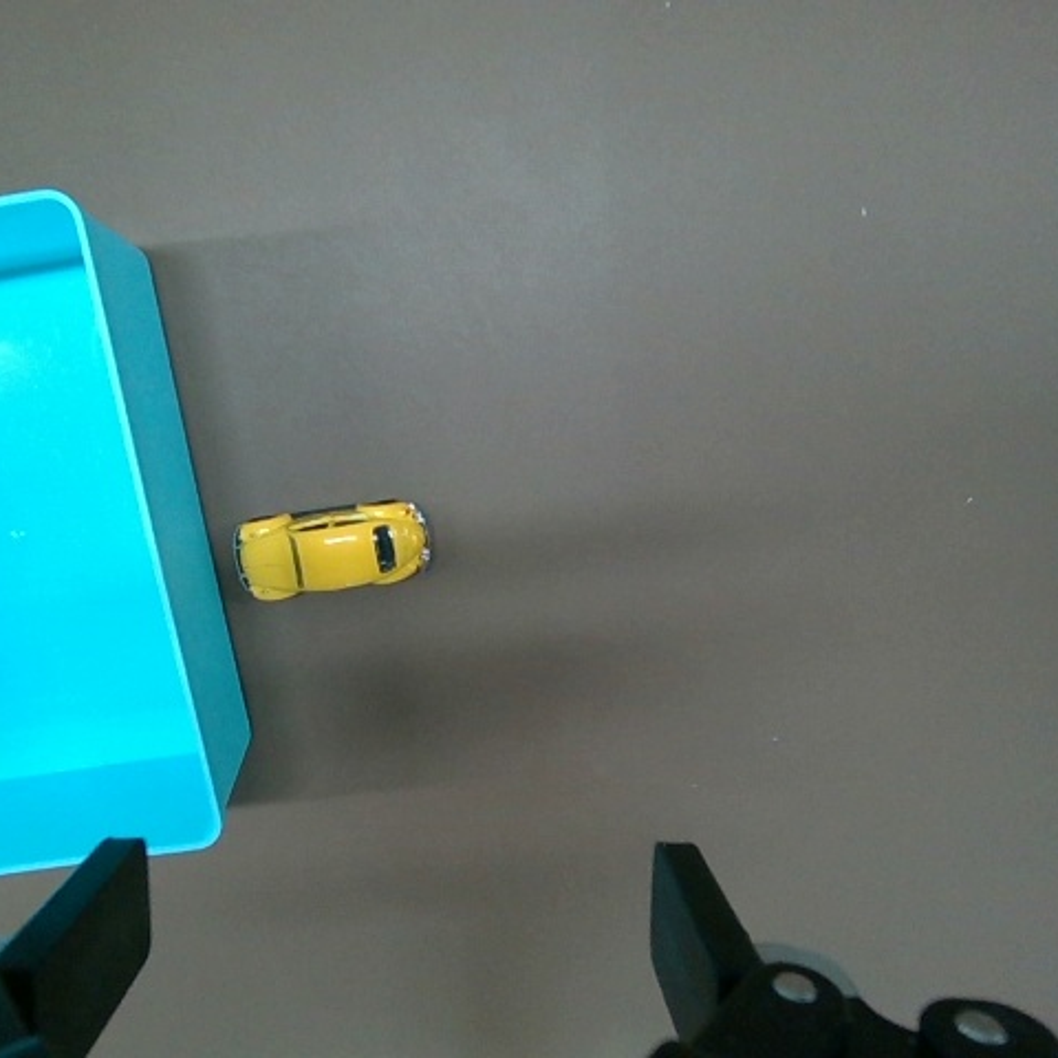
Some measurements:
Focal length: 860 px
**Question:** Compared with the left side of the image, does the right side show less or more of the car?
**Answer:** Less.

**Question:** In a list sorted by decreasing x-coordinate, would an object exactly at the image centre come after or before the car?
**Answer:** Before.

